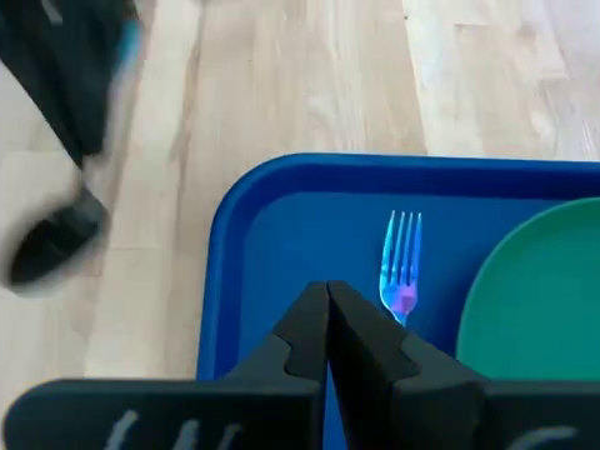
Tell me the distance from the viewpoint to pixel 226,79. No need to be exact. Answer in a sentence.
In this image, the depth of pixel 226,79 is roughly 13 in.
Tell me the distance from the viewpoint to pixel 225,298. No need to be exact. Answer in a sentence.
In this image, the depth of pixel 225,298 is roughly 10 in.
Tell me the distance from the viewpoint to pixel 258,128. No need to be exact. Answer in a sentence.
In this image, the depth of pixel 258,128 is roughly 13 in.
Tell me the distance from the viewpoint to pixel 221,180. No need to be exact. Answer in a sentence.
In this image, the depth of pixel 221,180 is roughly 12 in.
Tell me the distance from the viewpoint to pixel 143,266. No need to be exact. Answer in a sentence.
In this image, the depth of pixel 143,266 is roughly 11 in.
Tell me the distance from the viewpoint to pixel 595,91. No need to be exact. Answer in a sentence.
In this image, the depth of pixel 595,91 is roughly 14 in.
